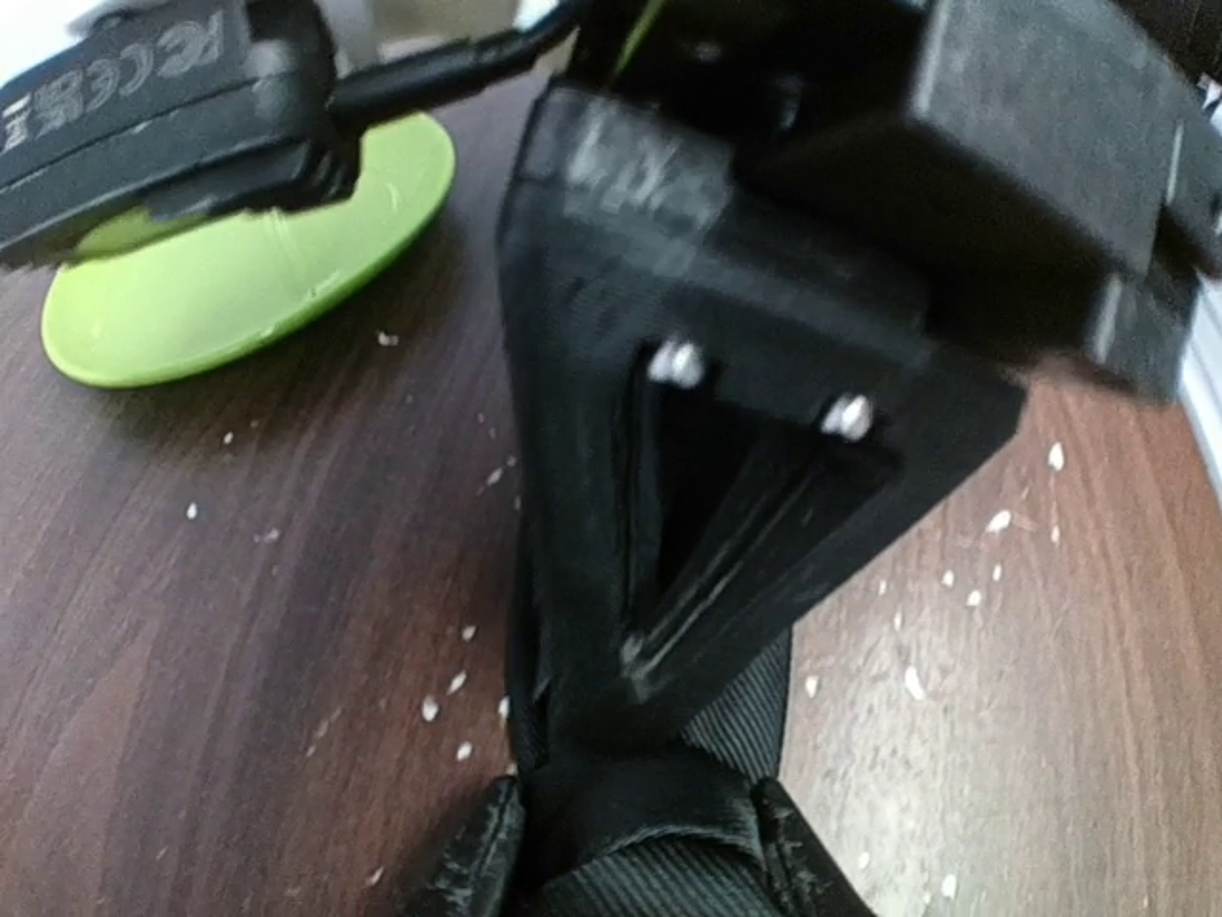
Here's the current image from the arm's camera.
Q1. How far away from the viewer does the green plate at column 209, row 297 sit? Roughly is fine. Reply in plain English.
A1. Estimated at 17 centimeters.

